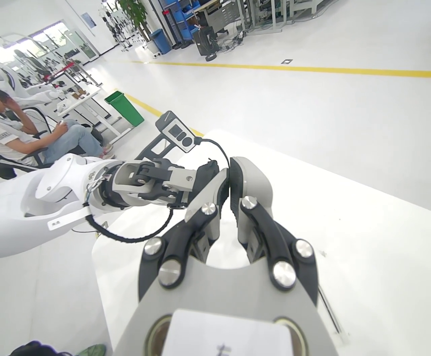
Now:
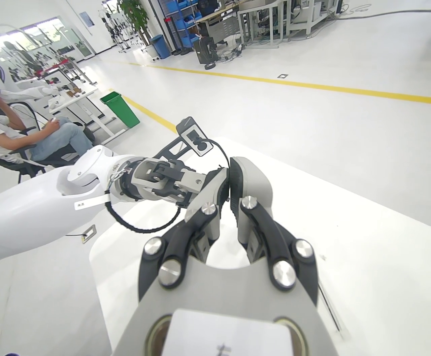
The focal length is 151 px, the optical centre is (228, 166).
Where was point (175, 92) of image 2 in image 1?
[177, 88]
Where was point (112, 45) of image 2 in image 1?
[115, 44]
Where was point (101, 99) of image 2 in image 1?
[105, 99]
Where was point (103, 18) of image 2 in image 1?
[103, 17]
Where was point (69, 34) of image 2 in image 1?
[73, 37]
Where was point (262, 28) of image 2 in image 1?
[264, 12]
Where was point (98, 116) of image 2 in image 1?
[105, 117]
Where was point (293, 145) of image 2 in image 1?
[299, 134]
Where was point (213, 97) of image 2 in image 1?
[215, 89]
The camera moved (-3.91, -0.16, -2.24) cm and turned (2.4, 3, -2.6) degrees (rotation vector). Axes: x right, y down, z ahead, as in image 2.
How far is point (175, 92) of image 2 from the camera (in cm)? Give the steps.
In image 1: (177, 88)
Lens distortion: small
Without the rotation = (177, 88) rotated by (-2.4, -3, 2.6) degrees = (173, 92)
Parallax in x = 173 − 175 = -2 px, too small to triangulate
Depth by eye ≈ 295.9 cm
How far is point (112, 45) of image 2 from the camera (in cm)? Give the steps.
In image 1: (115, 44)
Lens distortion: small
Without the rotation = (115, 44) rotated by (-2.4, -3, 2.6) degrees = (112, 44)
Parallax in y = 44 − 45 = -1 px, too small to triangulate
Depth by eye ≈ 549.7 cm
